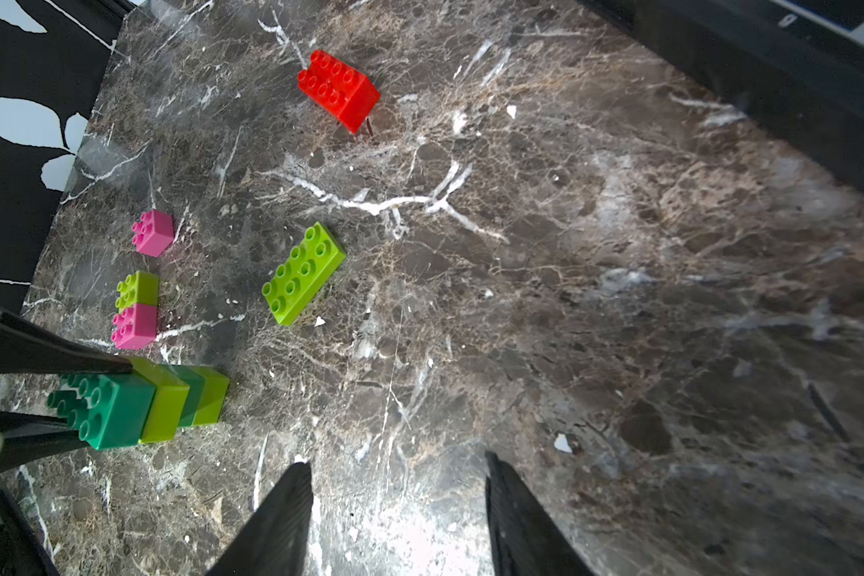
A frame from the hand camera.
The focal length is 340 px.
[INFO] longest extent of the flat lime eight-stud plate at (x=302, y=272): 64 millimetres.
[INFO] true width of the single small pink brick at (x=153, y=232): 40 millimetres.
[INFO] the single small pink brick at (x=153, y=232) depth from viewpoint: 335 millimetres.
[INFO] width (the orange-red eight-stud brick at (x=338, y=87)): 33 millimetres.
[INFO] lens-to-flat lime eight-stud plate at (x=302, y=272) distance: 228 millimetres.
